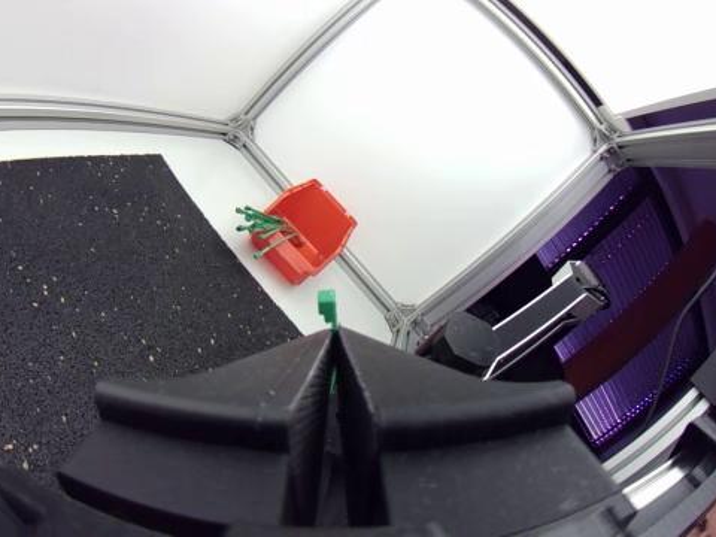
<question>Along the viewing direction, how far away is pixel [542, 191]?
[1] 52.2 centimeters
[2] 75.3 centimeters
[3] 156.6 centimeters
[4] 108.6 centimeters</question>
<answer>2</answer>
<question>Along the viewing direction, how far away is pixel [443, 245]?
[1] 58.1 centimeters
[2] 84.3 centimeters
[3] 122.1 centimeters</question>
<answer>2</answer>
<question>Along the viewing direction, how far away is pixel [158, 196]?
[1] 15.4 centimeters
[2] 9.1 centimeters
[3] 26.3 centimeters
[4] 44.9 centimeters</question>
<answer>4</answer>
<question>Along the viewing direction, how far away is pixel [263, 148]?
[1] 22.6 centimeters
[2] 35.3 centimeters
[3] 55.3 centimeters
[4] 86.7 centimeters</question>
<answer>4</answer>
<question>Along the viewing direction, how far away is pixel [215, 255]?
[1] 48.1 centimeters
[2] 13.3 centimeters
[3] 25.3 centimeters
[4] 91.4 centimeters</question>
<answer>1</answer>
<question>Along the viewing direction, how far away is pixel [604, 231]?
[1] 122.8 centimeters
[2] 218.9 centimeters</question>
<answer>2</answer>
